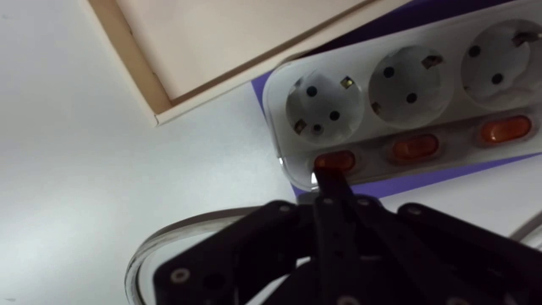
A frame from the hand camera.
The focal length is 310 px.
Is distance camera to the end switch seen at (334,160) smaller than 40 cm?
yes

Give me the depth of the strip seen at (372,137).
The camera is 16.1 cm from the strip seen at (372,137).

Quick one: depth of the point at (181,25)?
Estimated at 19.3 cm.

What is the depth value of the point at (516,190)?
It's 19.8 cm away.

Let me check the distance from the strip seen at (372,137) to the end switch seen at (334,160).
I get 2.3 cm.

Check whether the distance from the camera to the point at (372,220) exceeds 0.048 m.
yes

